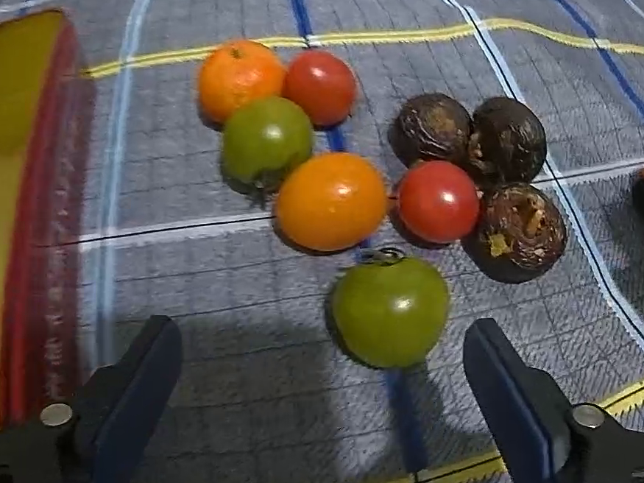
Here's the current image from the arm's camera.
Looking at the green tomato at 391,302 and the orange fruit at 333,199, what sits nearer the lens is the green tomato.
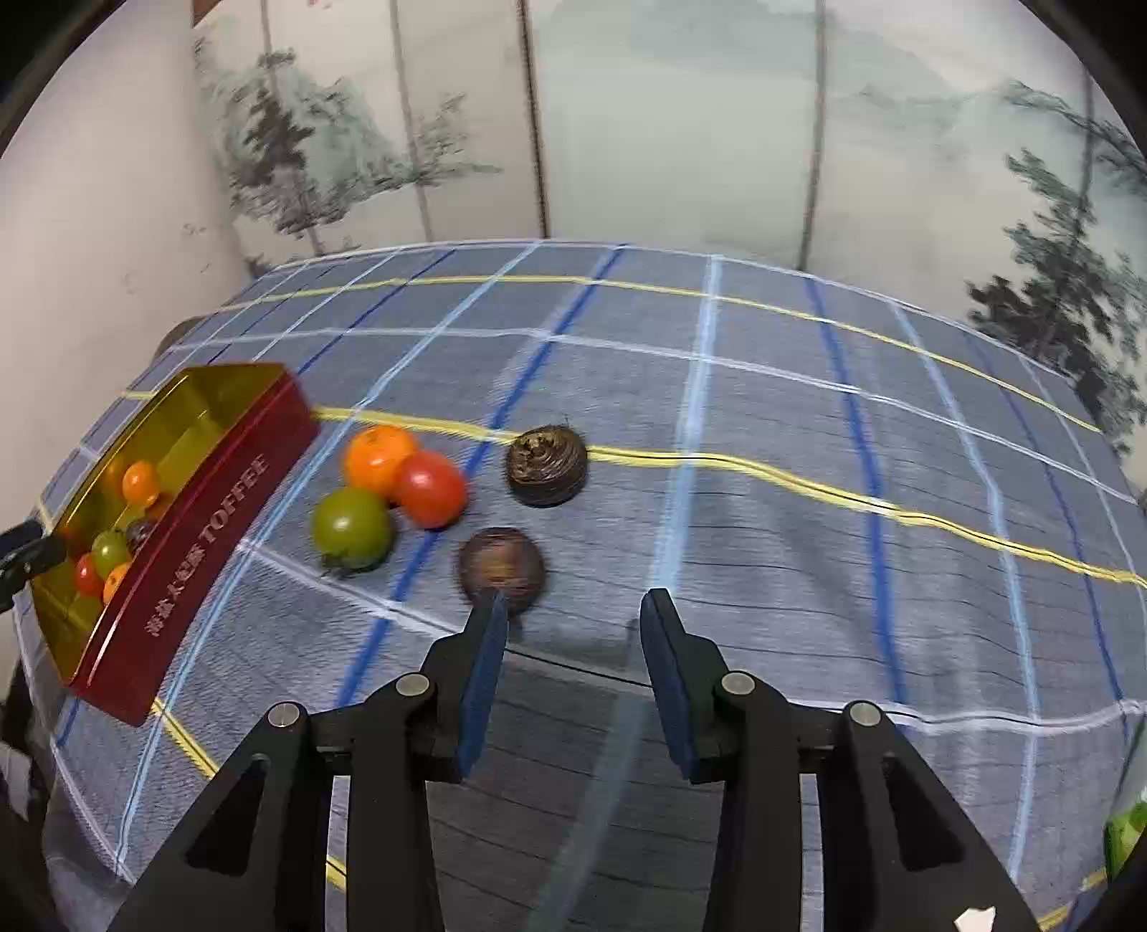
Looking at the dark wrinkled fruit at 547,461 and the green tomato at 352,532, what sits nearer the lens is the green tomato.
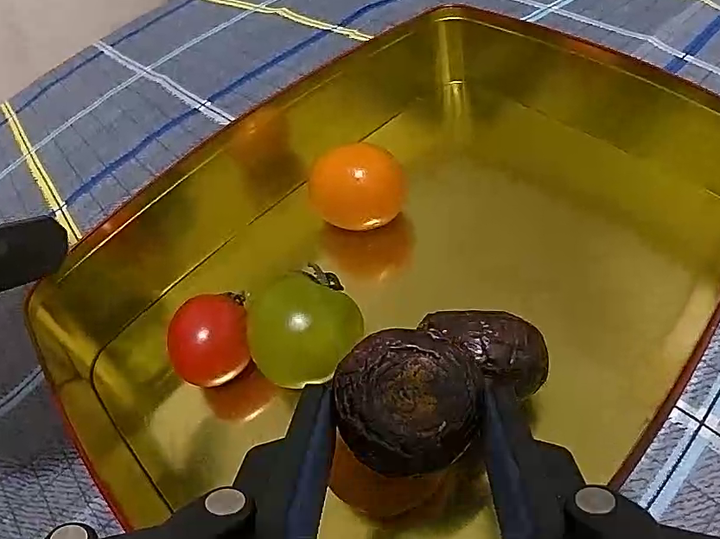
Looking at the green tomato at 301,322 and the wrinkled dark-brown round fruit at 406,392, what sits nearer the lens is the wrinkled dark-brown round fruit.
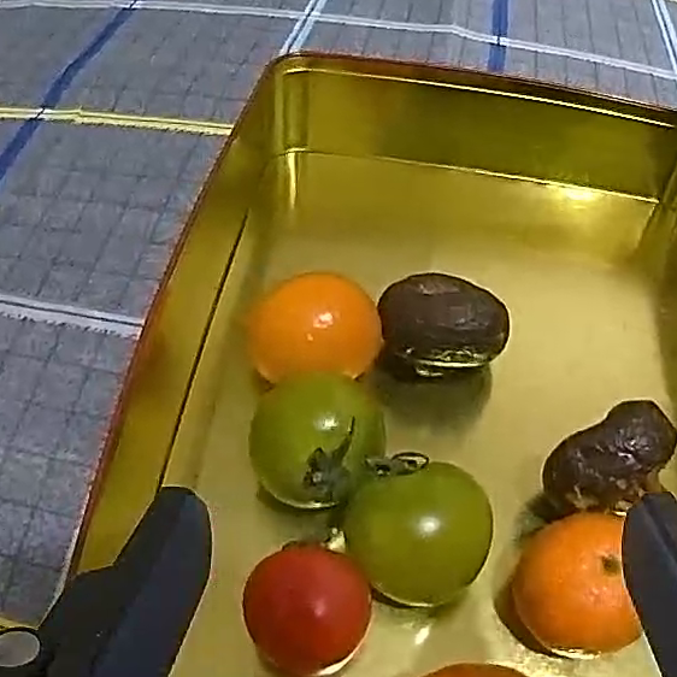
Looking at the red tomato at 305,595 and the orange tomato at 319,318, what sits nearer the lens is the red tomato.
